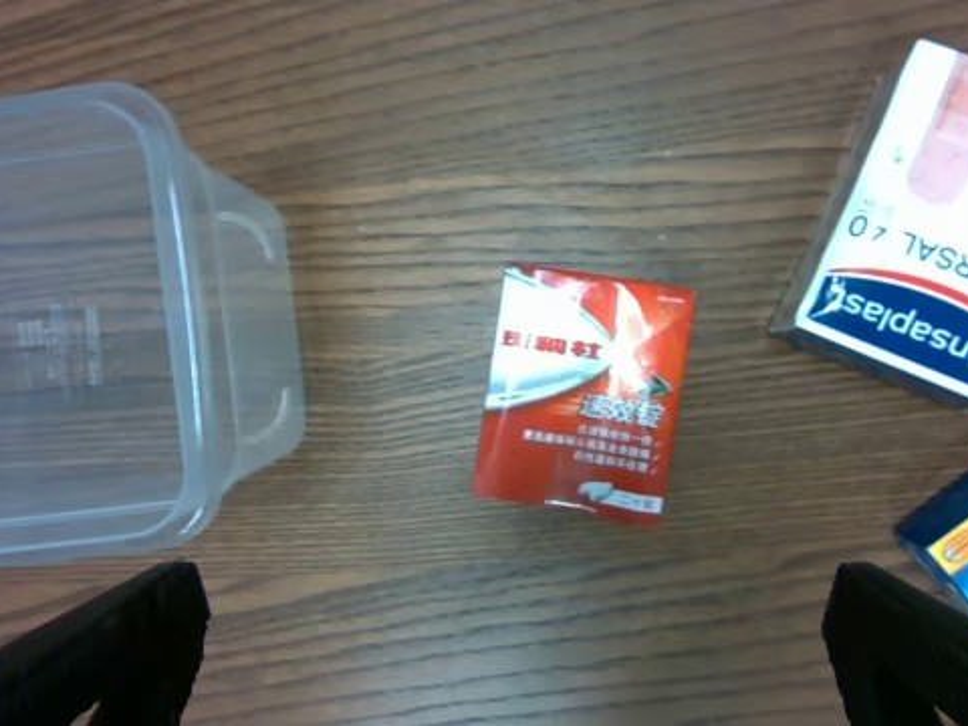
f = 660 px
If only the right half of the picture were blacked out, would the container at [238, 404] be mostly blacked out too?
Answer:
No
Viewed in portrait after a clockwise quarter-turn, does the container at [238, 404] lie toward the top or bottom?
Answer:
Top
